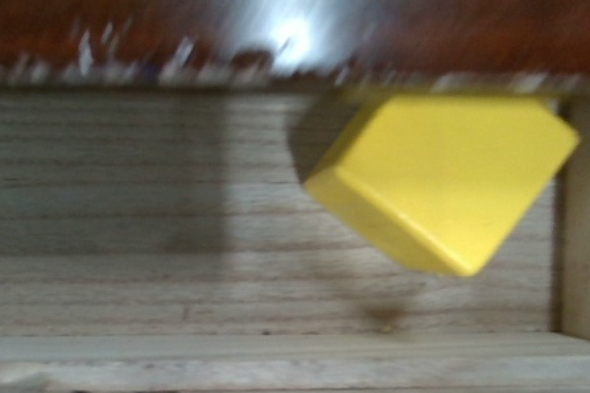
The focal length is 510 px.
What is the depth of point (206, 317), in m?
0.17
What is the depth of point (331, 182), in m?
0.14
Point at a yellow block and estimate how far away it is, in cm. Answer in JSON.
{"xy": [434, 176], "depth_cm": 13.5}
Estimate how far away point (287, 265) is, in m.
0.17
